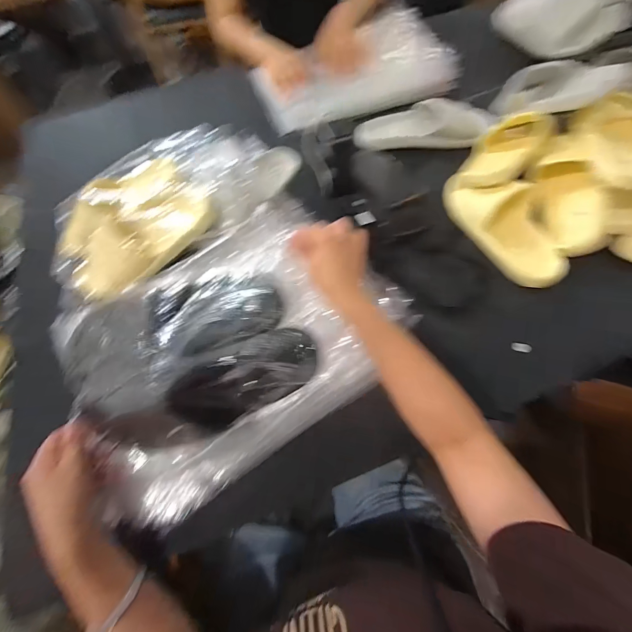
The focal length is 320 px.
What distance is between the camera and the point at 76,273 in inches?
20.56

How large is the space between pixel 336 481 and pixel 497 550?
43.0 cm

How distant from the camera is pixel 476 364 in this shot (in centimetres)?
46.0

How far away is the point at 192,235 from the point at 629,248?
0.701 metres

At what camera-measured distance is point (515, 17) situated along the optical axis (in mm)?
852

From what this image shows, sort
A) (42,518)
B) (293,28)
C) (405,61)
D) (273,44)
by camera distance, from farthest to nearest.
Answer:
(293,28) → (273,44) → (405,61) → (42,518)

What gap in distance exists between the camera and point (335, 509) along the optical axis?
61.0 cm

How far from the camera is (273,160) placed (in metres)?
0.617

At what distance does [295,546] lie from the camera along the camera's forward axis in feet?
1.914

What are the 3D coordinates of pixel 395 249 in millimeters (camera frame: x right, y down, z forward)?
(136, -114, 541)

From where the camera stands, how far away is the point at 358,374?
0.432 meters

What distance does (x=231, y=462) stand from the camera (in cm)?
40.2

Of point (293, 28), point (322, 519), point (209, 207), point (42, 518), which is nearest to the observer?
point (42, 518)

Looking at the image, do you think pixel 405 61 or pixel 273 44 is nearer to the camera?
pixel 405 61

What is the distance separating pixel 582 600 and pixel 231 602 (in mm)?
539

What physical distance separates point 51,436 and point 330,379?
333mm

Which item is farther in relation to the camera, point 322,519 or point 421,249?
point 322,519

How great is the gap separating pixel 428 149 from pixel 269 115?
14.48 inches

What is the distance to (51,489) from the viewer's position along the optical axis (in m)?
0.335

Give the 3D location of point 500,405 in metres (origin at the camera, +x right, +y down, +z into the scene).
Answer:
(0.240, 0.117, 0.414)

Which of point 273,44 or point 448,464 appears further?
point 273,44

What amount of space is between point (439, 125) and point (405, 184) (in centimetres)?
12.8

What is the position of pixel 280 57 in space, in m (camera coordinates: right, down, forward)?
(-0.094, -0.688, 0.840)
